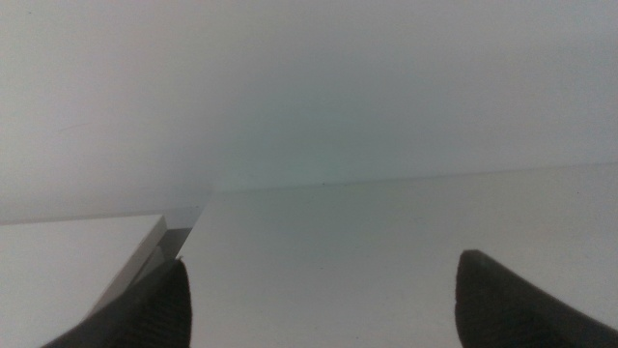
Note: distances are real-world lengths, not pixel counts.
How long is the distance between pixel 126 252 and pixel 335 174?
1.004ft

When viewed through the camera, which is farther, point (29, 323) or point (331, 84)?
point (331, 84)

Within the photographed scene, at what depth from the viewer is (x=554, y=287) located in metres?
0.401

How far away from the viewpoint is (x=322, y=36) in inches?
22.82

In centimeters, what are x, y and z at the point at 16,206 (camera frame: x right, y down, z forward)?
(-47.2, 4.8, 69.8)

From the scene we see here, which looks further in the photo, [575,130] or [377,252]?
[575,130]

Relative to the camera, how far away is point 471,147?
0.637 metres

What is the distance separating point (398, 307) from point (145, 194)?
456 millimetres

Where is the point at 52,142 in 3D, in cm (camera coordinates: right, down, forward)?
(-38.8, -5.0, 65.2)

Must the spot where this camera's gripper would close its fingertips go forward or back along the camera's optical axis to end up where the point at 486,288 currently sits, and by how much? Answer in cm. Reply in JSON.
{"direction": "back", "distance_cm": 1.9}

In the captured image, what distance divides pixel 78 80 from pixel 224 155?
223 millimetres

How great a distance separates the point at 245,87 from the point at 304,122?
0.096 meters

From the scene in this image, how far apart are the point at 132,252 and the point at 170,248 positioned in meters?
0.090

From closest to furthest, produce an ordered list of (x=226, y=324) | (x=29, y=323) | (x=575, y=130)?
(x=226, y=324) < (x=29, y=323) < (x=575, y=130)

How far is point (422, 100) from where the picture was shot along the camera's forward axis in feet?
2.004

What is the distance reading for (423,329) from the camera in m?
0.372

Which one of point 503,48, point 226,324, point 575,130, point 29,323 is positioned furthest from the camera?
point 575,130

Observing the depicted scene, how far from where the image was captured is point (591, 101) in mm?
603

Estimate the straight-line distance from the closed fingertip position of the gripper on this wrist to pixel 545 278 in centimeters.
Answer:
37.1

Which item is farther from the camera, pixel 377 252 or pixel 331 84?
pixel 331 84

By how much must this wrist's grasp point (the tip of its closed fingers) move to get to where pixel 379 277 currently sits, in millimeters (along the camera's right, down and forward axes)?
(63, 75, 325)

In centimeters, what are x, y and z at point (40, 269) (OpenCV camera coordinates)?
(-33.0, 11.2, 52.8)

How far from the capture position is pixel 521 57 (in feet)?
1.913

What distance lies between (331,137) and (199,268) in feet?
0.871

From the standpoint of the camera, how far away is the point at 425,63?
0.590m

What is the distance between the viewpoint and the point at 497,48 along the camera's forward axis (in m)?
0.579

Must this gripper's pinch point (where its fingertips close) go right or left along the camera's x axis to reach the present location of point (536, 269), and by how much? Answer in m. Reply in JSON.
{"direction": "right", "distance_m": 0.214}
